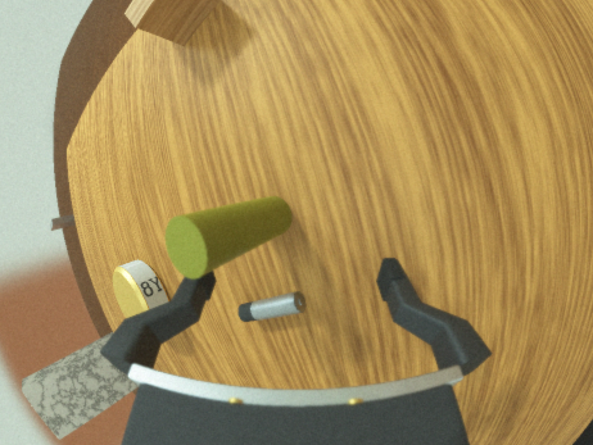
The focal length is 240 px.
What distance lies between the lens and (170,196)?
184 mm

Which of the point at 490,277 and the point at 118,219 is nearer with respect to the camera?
the point at 490,277

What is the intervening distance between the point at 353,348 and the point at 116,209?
30.2 cm

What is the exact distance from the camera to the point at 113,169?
0.742ft

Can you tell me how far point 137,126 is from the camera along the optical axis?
7.52 inches

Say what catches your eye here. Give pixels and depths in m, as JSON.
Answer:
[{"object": "battery", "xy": [272, 307], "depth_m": 0.144}, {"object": "cube", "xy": [171, 7], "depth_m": 0.107}, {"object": "can", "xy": [137, 287], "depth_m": 0.187}, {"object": "cylinder", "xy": [223, 234], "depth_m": 0.086}]

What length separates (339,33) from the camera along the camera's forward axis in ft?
0.347

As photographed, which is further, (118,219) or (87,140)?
(87,140)

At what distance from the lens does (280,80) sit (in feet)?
0.414

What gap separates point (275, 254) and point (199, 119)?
0.115m

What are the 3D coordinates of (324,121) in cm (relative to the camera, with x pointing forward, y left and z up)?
(12.2, -1.5, 5.6)

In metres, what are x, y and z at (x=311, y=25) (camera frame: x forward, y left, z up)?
(0.110, -0.009, 0.123)

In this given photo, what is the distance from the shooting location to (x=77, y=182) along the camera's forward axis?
30.7 centimetres

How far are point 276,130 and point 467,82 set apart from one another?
0.378 ft

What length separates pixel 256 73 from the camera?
131 millimetres

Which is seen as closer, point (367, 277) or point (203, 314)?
point (367, 277)

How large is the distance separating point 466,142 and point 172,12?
0.729ft

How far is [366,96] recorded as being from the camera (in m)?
0.110
